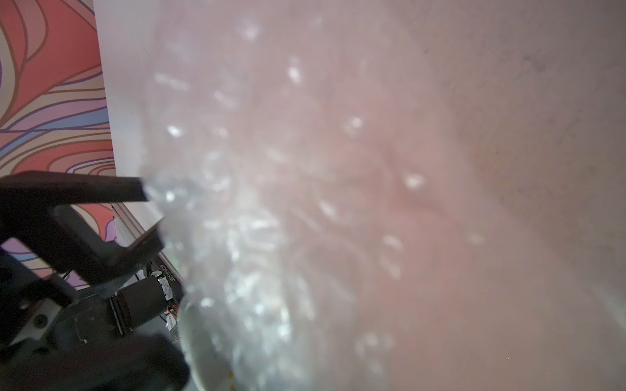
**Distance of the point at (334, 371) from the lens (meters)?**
Roughly 0.157 m.

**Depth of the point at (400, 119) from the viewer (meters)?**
Roughly 0.115 m.

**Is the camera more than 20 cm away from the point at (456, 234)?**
No.

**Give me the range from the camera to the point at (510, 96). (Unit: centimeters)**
Roughly 9.0 cm.

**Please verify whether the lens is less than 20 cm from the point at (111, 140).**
No.

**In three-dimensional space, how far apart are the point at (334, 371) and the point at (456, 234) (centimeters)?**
Roughly 12.3 cm.

